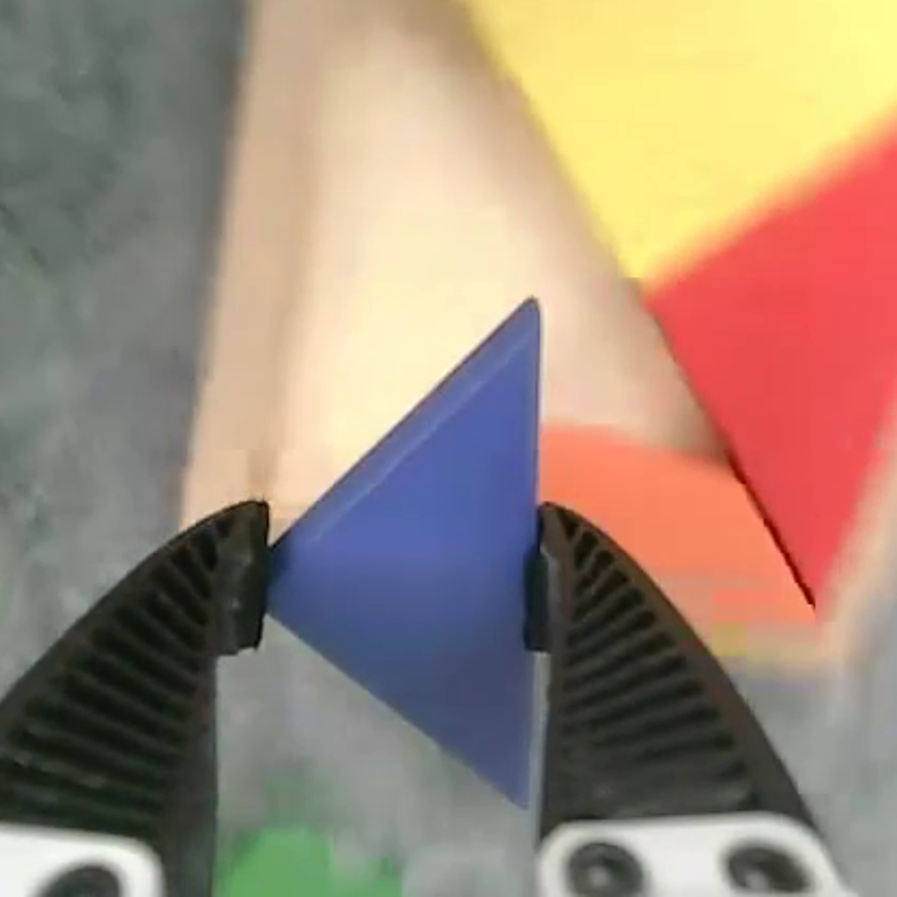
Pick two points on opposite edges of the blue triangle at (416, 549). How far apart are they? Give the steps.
Real size ≈ 3.2 cm
Endpoints: (277, 547), (529, 552)
Size in the image = √((529 - 277)² + (552 - 547)²) = 252 px
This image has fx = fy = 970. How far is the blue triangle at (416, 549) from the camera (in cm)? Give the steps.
Depth = focal length × real size / size in the image = 970 × 3.2 / 252 = 12.3 cm
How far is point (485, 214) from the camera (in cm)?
14.7
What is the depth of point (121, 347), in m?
0.150
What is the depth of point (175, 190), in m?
0.143
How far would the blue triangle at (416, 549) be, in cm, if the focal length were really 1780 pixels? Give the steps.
Depth = focal length × real size / size in the image = 1780 × 3.2 / 252 = 22.6 cm
